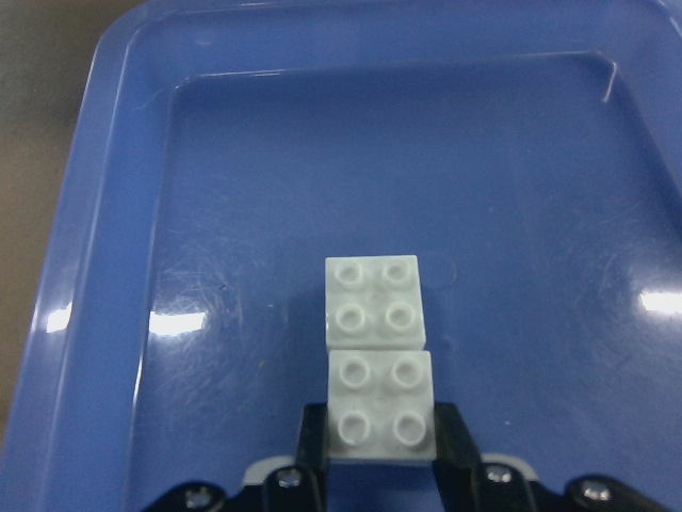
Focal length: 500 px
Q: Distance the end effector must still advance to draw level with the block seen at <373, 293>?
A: approximately 0.008 m
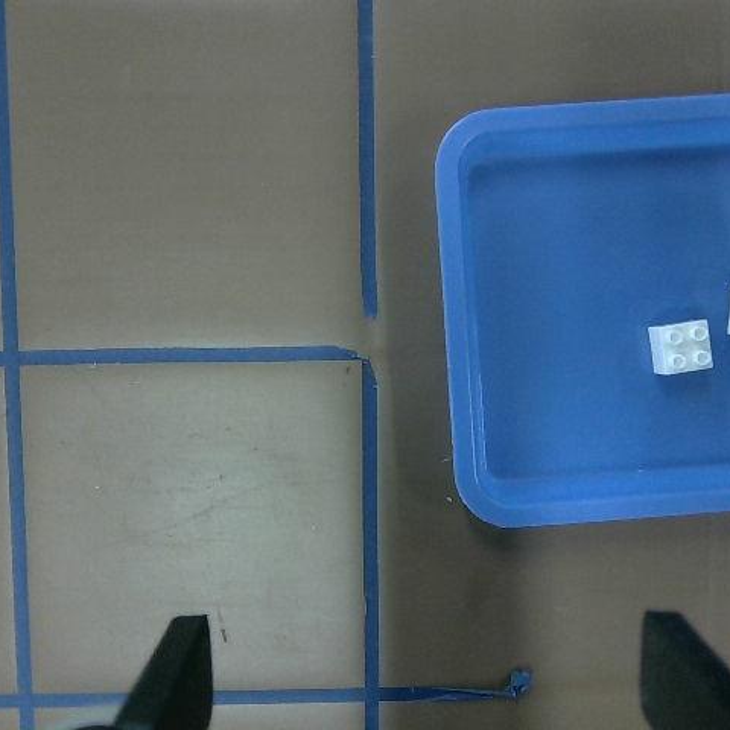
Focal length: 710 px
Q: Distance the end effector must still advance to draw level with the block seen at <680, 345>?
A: approximately 0.308 m
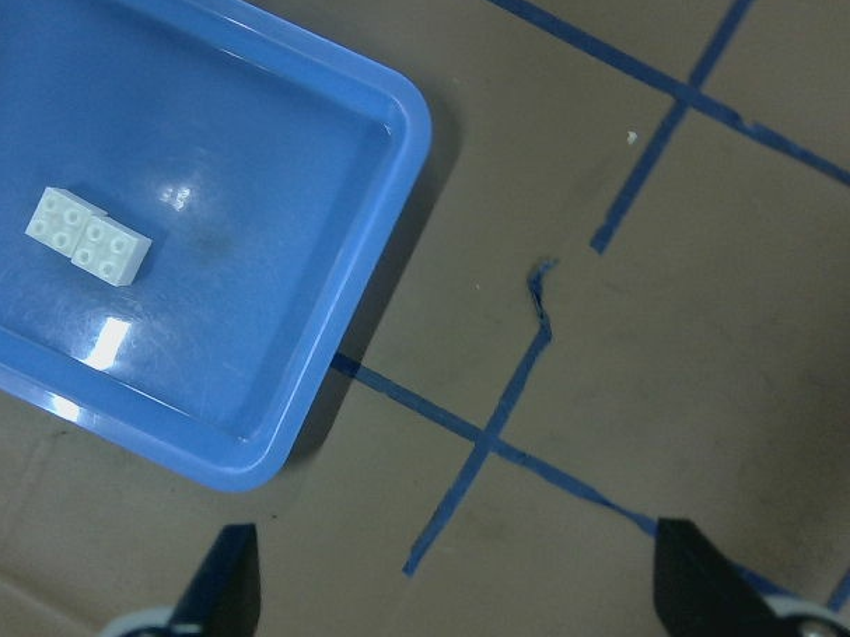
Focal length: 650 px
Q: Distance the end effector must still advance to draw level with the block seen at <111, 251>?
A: approximately 0.236 m
